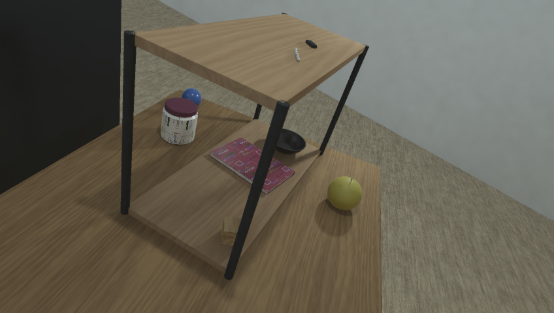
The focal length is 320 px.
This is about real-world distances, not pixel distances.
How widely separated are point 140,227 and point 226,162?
248 mm

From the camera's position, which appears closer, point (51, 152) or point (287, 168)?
point (287, 168)

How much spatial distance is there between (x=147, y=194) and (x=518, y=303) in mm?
2236

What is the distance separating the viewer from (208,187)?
68.7 cm

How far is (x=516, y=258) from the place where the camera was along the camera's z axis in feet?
7.388

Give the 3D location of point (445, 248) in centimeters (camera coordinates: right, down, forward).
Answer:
(110.8, 60.2, 213.1)

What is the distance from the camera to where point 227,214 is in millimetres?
638

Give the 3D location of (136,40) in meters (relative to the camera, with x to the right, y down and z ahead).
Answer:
(-0.182, -0.150, 0.421)

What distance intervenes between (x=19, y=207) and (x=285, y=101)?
0.492 meters

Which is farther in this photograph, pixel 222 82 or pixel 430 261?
pixel 430 261

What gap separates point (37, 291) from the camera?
0.444 metres

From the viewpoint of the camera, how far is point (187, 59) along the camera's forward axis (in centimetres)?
40.0

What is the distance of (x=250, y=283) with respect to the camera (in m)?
0.544

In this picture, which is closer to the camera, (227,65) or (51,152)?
(227,65)

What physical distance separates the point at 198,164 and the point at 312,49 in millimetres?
355

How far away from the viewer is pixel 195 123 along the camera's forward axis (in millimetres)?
796

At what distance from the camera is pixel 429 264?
6.433 feet
